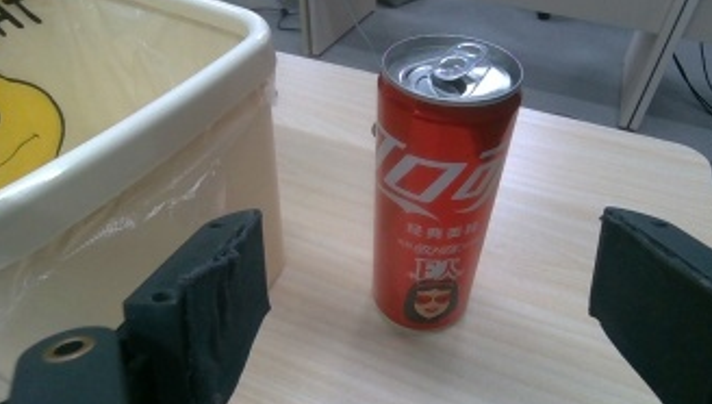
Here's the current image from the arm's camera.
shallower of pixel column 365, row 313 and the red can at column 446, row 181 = the red can at column 446, row 181
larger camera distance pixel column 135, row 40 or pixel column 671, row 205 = pixel column 671, row 205
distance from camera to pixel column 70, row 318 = 15.8 cm
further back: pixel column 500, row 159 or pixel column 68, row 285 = pixel column 500, row 159
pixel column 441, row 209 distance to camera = 19.2 cm
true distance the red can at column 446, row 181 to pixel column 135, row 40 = 18.2 cm
